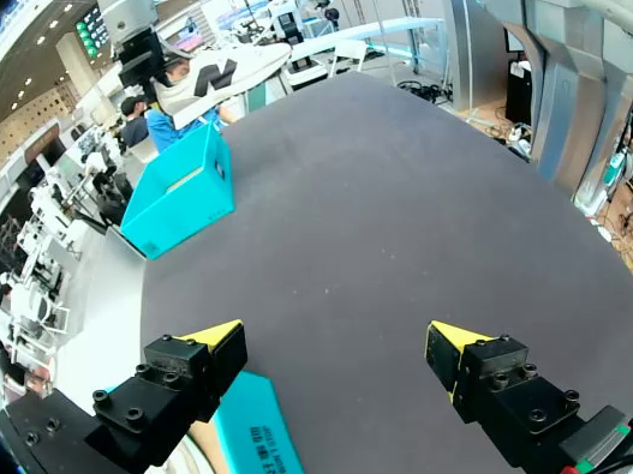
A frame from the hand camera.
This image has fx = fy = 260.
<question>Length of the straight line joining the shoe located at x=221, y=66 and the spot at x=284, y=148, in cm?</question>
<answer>36</answer>
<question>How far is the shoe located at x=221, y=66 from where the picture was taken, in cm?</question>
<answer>38</answer>
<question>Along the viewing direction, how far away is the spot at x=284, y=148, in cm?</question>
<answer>72</answer>
